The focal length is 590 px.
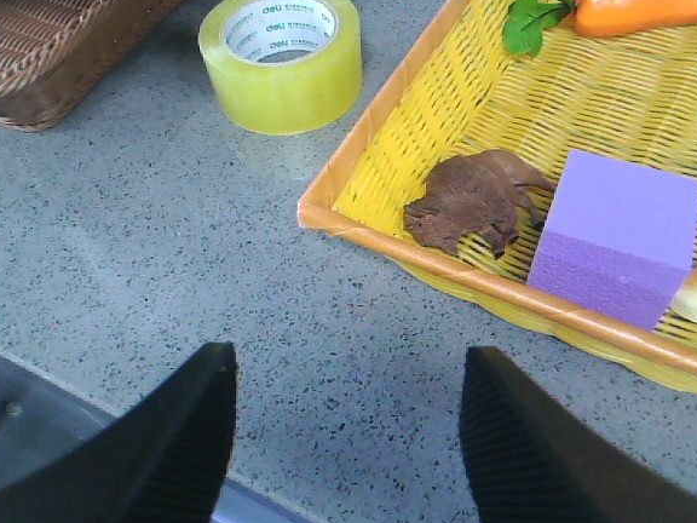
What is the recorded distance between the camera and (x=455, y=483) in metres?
0.28

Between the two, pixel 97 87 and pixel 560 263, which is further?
pixel 97 87

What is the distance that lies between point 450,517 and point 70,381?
8.05 inches

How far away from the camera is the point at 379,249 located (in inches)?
10.23

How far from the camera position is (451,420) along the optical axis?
295 millimetres

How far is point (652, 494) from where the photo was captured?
6.9 centimetres

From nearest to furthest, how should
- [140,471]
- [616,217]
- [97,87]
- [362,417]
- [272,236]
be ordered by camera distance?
[140,471] < [616,217] < [362,417] < [272,236] < [97,87]

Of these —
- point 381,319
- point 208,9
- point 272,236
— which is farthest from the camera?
point 208,9

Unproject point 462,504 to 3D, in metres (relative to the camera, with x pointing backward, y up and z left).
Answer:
(-0.274, -0.109, -0.052)

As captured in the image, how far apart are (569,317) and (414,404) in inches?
3.87

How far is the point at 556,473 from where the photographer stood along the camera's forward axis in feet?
0.24

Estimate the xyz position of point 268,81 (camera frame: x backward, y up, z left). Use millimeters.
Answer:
(-378, 115, 51)

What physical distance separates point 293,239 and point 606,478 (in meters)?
0.30

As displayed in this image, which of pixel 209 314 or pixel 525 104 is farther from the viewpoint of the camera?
pixel 525 104

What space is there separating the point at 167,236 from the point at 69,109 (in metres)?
0.14

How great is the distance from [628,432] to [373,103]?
20.3 cm

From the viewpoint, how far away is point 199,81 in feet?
1.46

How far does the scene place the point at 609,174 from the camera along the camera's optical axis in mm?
283

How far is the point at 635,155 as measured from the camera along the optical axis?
1.218 ft

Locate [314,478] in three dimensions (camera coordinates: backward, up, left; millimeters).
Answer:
(-285, -102, 16)

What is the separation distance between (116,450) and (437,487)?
229 millimetres

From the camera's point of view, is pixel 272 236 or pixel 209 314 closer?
pixel 209 314

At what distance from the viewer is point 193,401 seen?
89 mm
